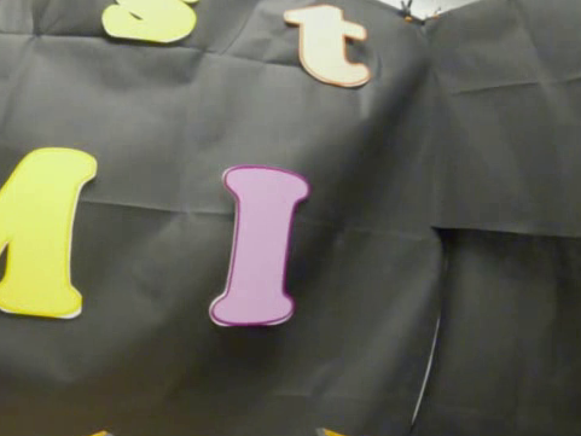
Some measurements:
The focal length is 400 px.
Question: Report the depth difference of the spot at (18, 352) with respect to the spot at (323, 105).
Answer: About -35.1 centimeters.

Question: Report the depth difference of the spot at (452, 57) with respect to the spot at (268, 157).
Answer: About 24.7 centimeters.

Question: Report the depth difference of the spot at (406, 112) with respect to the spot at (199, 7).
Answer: About 23.5 centimeters.

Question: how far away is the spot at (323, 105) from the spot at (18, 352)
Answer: About 84.1 centimeters.

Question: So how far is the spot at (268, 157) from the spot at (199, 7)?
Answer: About 44.3 centimeters.

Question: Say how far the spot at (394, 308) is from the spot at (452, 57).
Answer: About 84.2 centimeters.

